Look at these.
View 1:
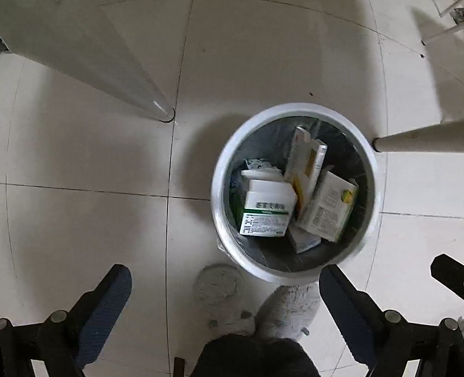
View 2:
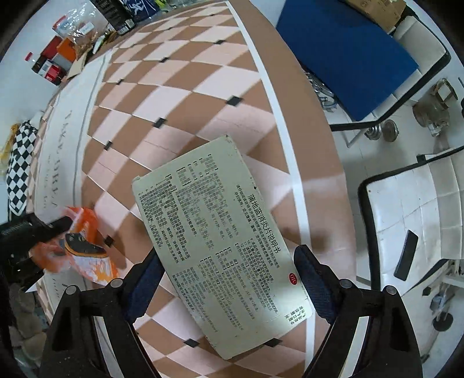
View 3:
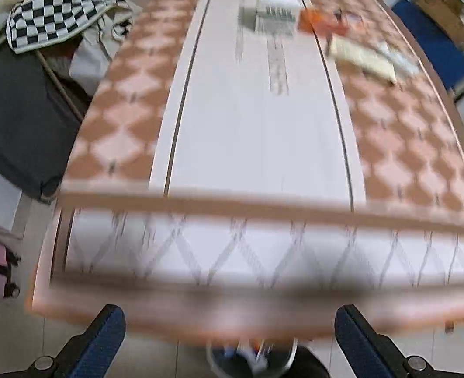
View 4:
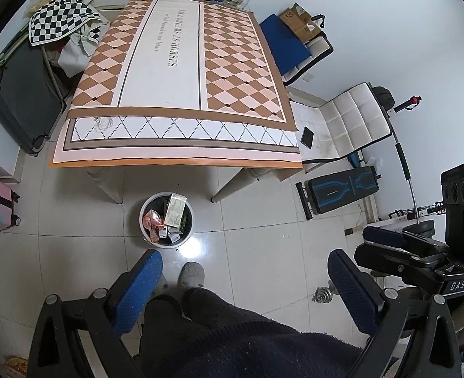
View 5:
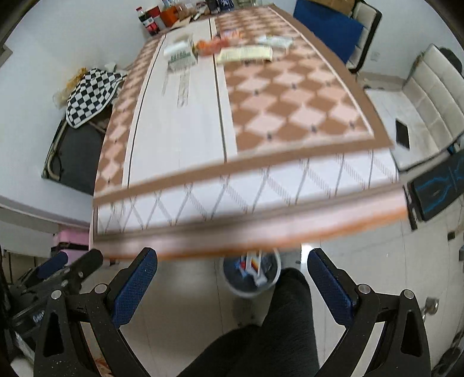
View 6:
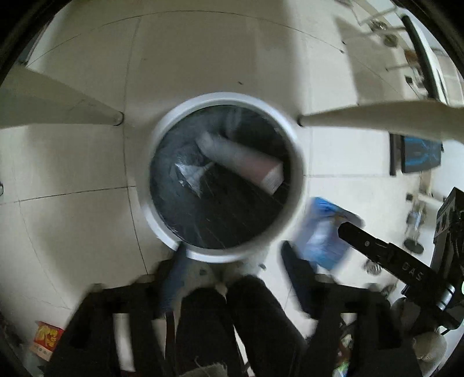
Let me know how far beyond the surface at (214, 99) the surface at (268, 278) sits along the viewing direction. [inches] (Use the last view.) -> 18 inches.
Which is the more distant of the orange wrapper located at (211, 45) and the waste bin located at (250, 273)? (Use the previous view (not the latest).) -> The waste bin.
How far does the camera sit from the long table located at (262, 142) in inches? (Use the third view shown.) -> 13 inches.
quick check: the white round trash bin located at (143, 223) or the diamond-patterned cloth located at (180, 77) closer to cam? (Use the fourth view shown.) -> The diamond-patterned cloth.
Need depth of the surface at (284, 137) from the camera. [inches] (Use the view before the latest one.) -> 12 inches.
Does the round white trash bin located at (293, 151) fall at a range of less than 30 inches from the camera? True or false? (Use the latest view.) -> True.
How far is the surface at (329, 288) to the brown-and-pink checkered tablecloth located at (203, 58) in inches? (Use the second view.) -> 10 inches.
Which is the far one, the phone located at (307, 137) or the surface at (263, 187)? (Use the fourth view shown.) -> The surface at (263, 187).
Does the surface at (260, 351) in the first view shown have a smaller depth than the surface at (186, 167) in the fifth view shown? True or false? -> False.
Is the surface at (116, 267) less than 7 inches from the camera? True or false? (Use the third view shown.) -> False.
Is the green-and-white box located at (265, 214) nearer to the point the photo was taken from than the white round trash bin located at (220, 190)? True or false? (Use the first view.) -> False.
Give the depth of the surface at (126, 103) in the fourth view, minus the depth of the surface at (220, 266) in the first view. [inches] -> -4 inches.
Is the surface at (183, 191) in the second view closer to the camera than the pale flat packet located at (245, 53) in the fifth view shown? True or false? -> True.
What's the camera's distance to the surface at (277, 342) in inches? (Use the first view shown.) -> 20 inches.
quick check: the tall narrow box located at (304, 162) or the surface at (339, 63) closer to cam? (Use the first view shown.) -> The tall narrow box located at (304, 162).
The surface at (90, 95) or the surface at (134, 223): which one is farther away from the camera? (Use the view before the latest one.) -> The surface at (90, 95).
